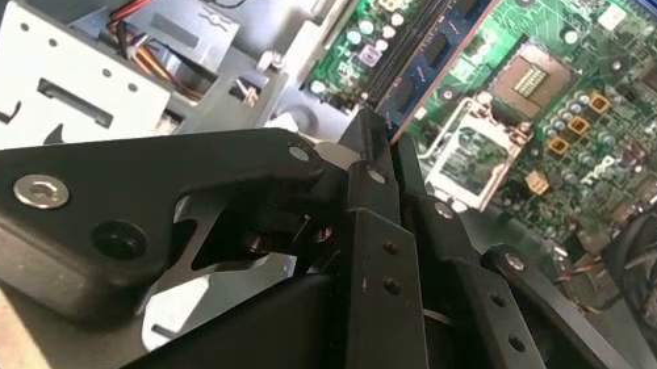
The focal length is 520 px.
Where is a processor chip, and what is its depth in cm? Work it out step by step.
Position in the image: (535, 78)
Edge pixels: (514, 108), (551, 54)
Apparent size = √((551 - 514)² + (108 - 54)²) = 65 px
Real size ≈ 4.0 cm
Depth = focal length · real size / apparent size = 520 · 4.0 / 65 = 32.0 cm
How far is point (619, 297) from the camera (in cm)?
33.2
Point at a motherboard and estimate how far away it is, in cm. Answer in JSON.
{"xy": [569, 42], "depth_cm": 31.5}
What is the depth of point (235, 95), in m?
0.322
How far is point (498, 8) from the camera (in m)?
0.311
